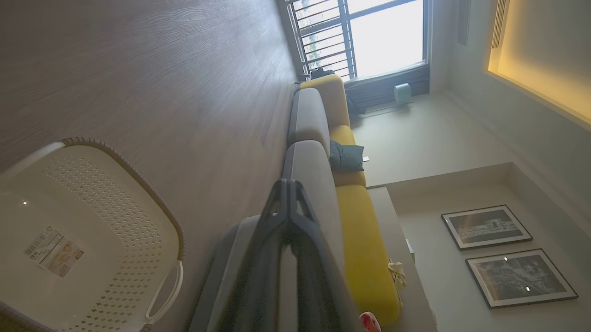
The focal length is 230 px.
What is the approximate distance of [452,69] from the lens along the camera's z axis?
328.9 centimetres

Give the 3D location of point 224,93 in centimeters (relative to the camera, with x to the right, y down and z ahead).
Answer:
(-33.0, -30.9, 106.4)

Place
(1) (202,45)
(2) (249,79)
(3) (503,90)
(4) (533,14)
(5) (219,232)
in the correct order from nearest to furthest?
1. (5) (219,232)
2. (1) (202,45)
3. (2) (249,79)
4. (4) (533,14)
5. (3) (503,90)

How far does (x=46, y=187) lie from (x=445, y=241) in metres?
2.65

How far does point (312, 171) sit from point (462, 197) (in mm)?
1944

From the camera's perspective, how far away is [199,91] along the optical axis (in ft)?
2.88

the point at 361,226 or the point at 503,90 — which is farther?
the point at 503,90

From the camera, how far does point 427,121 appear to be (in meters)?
2.97

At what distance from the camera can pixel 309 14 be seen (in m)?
3.10

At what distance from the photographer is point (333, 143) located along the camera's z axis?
2.22 metres

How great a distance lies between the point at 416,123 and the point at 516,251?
173.2 centimetres

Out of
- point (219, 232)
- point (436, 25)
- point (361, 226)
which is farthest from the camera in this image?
point (436, 25)

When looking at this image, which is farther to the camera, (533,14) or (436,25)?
(436,25)

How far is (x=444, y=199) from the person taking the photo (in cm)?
240.3

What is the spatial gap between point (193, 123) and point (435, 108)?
11.085 feet

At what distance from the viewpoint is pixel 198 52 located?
91.9 centimetres

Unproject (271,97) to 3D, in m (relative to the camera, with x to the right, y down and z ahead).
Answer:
(-0.176, -0.489, 1.777)

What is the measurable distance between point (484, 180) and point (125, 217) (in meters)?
3.02

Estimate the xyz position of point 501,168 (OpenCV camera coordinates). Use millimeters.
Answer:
(2131, 92, 2247)

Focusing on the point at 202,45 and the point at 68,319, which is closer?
the point at 68,319

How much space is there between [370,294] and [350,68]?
3084mm

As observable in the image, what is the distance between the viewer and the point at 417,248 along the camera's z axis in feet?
6.88

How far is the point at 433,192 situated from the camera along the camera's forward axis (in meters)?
2.43
